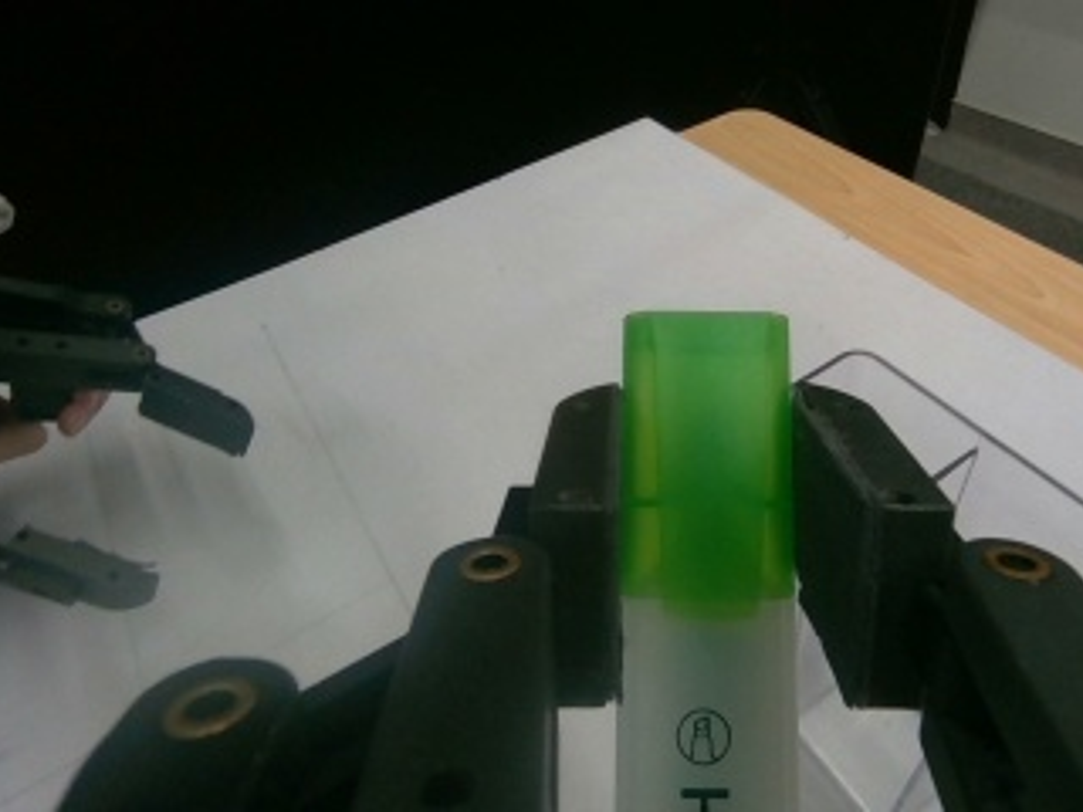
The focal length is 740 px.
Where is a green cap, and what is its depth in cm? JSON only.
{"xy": [705, 360], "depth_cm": 8.7}
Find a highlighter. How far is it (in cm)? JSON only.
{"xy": [705, 505], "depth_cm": 8.1}
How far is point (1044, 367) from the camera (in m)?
0.339
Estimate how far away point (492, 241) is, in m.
0.438
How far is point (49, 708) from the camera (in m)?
0.259
